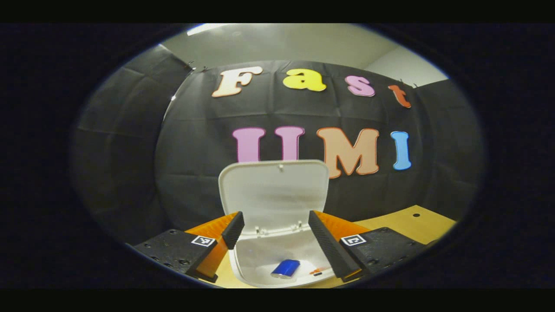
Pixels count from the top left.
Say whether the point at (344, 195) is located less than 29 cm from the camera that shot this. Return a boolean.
False
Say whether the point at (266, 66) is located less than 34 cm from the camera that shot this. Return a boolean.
False
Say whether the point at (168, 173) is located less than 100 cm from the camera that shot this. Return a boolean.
True
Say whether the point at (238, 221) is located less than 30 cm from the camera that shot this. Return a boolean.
True
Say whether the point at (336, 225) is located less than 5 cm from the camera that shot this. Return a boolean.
False
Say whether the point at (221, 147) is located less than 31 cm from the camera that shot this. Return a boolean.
False
